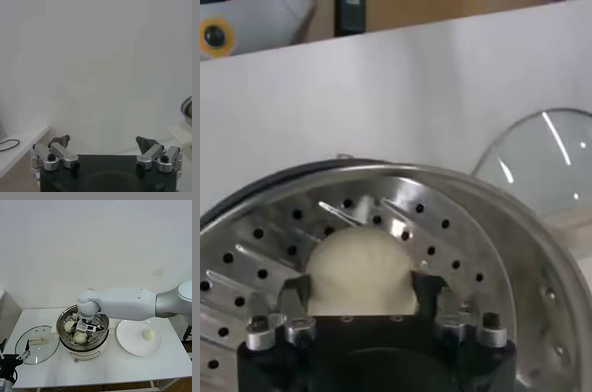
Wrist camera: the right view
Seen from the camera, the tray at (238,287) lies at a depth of 216 millimeters.
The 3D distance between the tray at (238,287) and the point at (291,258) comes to 39 millimeters.
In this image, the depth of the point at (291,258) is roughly 227 millimeters.
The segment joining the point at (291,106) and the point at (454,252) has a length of 225 millimeters.
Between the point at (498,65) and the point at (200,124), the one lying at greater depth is the point at (498,65).
